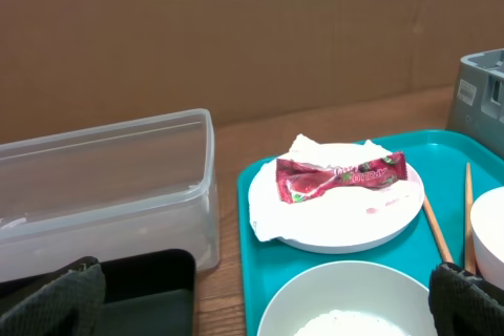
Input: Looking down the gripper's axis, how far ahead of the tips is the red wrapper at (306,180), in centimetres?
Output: The red wrapper at (306,180): 24.5 centimetres.
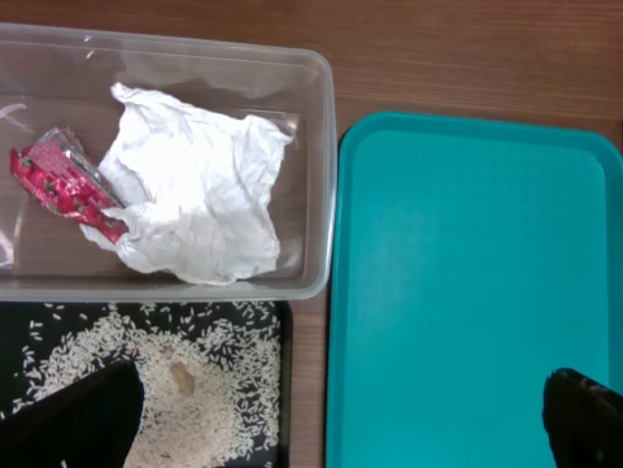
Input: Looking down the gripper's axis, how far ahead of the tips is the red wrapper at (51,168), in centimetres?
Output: The red wrapper at (51,168): 25.9 centimetres.
